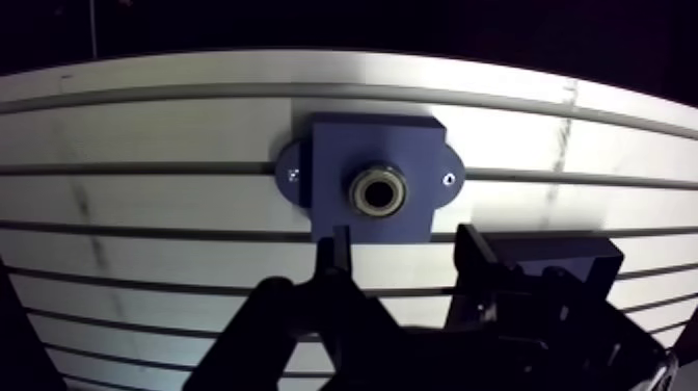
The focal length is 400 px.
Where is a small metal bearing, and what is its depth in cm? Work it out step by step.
Location: (379, 186)
Edge pixels: (349, 191), (406, 191)
Span in the image = 406 − 349 = 57 px
True span ≈ 3.2 cm
Depth = focal length × true span / span in the image = 400 × 3.2 / 57 = 22.5 cm
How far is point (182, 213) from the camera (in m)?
0.259
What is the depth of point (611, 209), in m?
0.274
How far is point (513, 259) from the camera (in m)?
0.253
